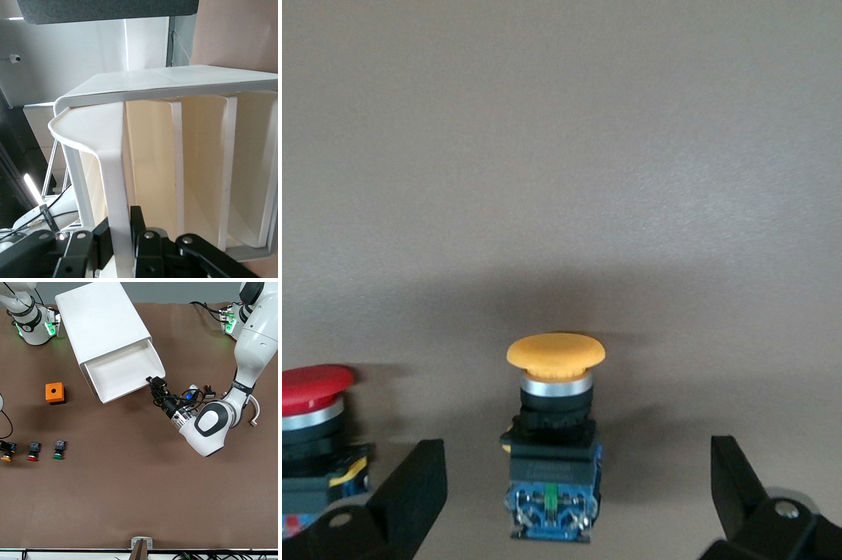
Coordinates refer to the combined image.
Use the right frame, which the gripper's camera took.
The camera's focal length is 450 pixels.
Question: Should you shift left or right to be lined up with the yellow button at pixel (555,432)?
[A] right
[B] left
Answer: B

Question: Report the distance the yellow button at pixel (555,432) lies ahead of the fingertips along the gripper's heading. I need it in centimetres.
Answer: 1.8 centimetres

